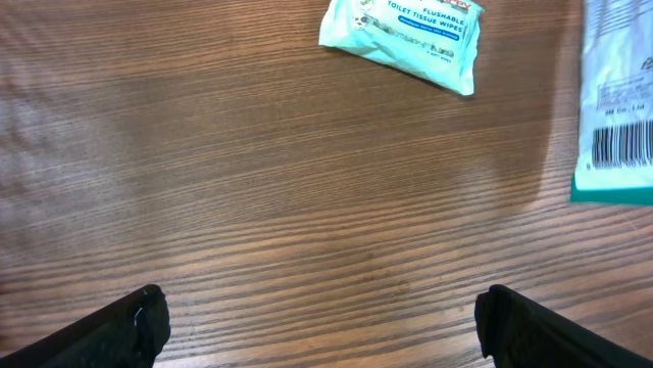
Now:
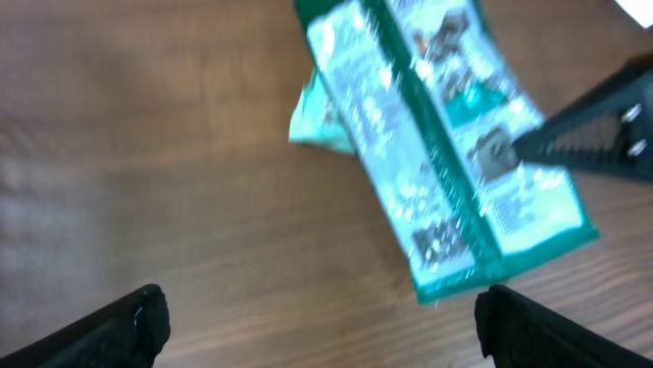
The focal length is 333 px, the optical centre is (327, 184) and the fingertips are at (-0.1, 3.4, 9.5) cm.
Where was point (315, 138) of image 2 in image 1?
[349, 42]
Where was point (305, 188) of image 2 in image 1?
[336, 99]
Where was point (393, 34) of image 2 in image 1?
out of view
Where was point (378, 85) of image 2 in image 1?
out of view
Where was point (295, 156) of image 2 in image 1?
[325, 63]
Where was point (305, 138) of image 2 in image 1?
[338, 41]
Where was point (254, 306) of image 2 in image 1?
[278, 222]
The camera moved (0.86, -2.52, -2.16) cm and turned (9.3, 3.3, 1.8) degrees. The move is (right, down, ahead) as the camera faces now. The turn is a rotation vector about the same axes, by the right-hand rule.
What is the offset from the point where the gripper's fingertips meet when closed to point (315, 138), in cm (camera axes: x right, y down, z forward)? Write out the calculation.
Same point in image 1: (349, 42)
Lens distortion: small
Without the rotation = (349, 42) rotated by (-9.3, -3.3, -1.8) degrees = (326, 102)
Parallax in y = 102 − 138 = -36 px
Pixels from centre = 102 − 184 = -82 px
Depth = (focal length × move down − pixels from centre × move ahead) ÷ parallax = (333 × (-2.52) − (-82) × (-2.16)) ÷ (-36) = (-839.16 − 177.12) ÷ (-36) = -1016.28 ÷ (-36) = 28.2 cm
Right of the camera = (x − centre x) × depth ÷ focal length = (315 − 327) × 28.2 ÷ 333 = -1.0 cm
Down from the camera = (y − centre y) × depth ÷ focal length = (138 − 184) × 28.2 ÷ 333 = -3.9 cm
From the fingertips = (right, down, depth) − fingertips = (-1.0, -3.9, 28.2) − (-0.1, 3.4, 9.5) = (-0.9, -7.3, 18.7) cm
Would the fingertips close on that exact spot? no
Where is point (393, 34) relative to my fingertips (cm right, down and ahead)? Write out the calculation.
Same point in image 1: out of view, so can't triangulate
Estimated depth ≈ 24.4 cm
Right of the camera = (x − centre x) × depth ÷ focal length = (393 − 327) × 24.4 ÷ 333 = 4.8 cm
Down from the camera = (y − centre y) × depth ÷ focal length = (34 − 184) × 24.4 ÷ 333 = -11.0 cm
From the fingertips = (right, down, depth) − fingertips = (4.8, -11.0, 24.4) − (-0.1, 3.4, 9.5) = (4.9, -14.4, 14.9) cm
Would the fingertips close on that exact spot? no
